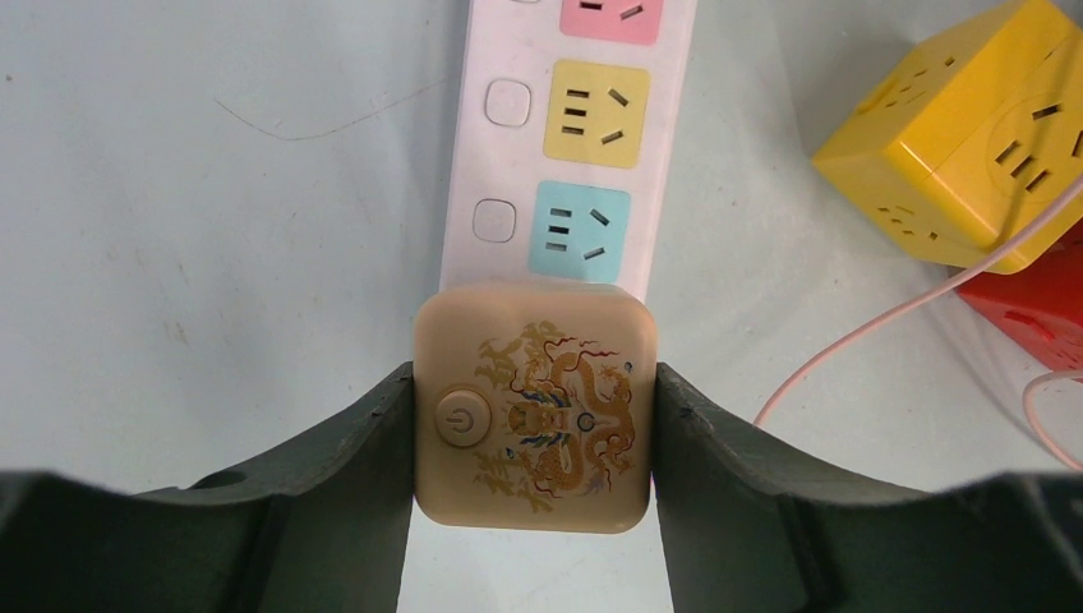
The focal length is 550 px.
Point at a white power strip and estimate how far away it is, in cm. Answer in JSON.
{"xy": [574, 70], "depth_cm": 19.1}
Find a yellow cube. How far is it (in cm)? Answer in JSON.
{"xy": [953, 153], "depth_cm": 16.0}
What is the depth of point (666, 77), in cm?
19.0
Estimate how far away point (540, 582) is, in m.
0.27
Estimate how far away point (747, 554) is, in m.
0.08
